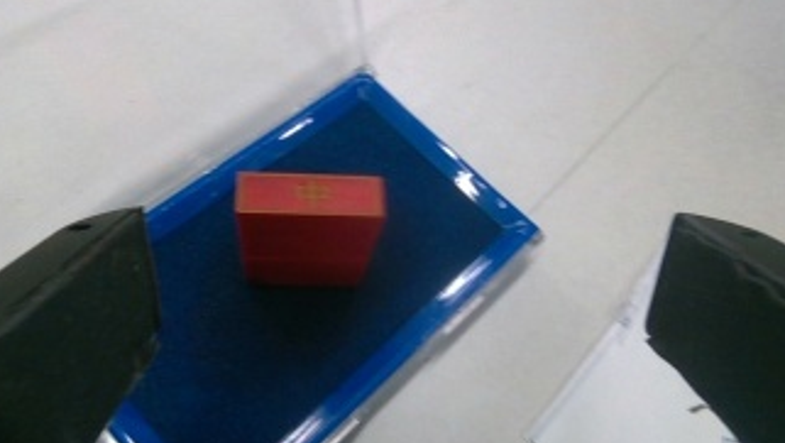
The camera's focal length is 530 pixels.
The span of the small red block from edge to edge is thirty-four millimetres.
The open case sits one hundred forty-one millimetres from the camera.
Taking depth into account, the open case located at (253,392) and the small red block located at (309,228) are forty-eight millimetres apart.
